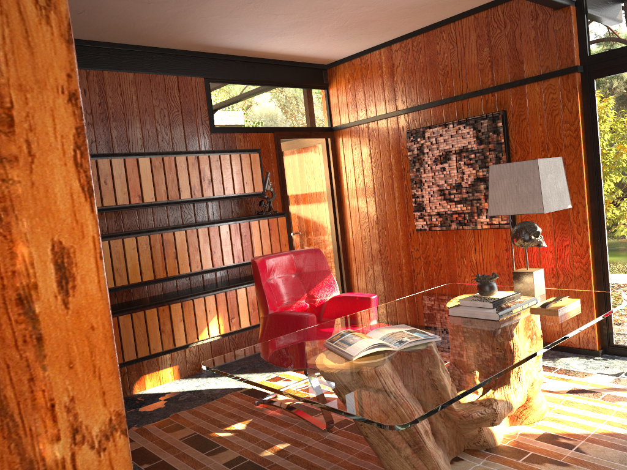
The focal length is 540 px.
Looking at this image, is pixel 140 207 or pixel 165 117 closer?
pixel 140 207

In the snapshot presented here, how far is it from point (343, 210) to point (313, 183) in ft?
1.45

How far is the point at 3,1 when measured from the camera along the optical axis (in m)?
0.44

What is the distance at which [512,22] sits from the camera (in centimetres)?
389

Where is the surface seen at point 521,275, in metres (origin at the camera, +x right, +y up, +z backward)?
(1.13, -0.22, -2.95)

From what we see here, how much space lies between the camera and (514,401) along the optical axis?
103 inches

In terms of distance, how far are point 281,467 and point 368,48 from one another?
366 cm

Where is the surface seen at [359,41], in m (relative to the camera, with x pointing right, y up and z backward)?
(0.39, 1.65, -4.65)

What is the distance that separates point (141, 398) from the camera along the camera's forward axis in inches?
154

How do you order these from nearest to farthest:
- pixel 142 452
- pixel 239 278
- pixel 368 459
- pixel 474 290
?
pixel 368 459, pixel 142 452, pixel 474 290, pixel 239 278

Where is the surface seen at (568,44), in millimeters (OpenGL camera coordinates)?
(1700, 1271, -3619)

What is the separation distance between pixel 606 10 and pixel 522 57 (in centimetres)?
57

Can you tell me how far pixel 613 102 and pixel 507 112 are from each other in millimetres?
707

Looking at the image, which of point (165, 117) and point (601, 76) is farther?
point (165, 117)

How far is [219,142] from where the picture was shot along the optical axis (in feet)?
14.9

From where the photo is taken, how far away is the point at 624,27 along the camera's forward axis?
135 inches

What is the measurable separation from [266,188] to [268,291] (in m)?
1.43

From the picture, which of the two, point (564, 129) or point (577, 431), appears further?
point (564, 129)

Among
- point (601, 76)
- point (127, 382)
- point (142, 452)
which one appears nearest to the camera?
point (142, 452)

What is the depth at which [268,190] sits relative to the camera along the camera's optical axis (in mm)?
4609

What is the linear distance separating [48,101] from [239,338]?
4312mm

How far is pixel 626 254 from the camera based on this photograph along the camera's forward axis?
359 centimetres

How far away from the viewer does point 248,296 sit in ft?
14.2
